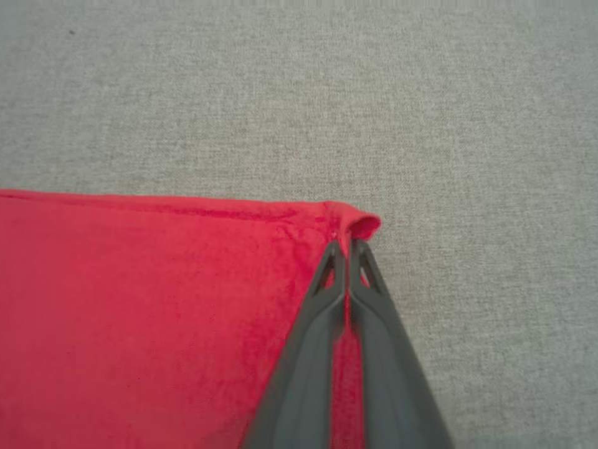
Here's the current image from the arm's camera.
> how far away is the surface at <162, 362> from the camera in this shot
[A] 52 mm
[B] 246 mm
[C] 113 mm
C
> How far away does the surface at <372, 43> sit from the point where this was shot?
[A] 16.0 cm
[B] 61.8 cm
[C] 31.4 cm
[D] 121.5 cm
A
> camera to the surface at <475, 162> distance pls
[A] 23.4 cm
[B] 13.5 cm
B
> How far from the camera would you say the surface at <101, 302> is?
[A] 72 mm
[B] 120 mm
B
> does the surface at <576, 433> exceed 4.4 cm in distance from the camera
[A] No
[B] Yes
B
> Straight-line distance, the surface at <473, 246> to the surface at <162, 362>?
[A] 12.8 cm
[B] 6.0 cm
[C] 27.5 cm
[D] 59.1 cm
A
